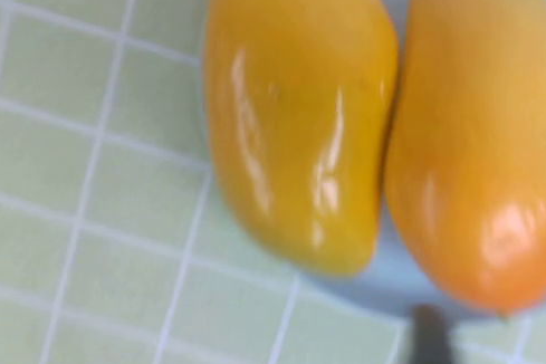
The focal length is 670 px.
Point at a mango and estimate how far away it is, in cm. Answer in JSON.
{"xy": [302, 40], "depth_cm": 20.9}
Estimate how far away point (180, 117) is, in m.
0.270
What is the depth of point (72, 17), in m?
0.263
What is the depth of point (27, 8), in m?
0.263
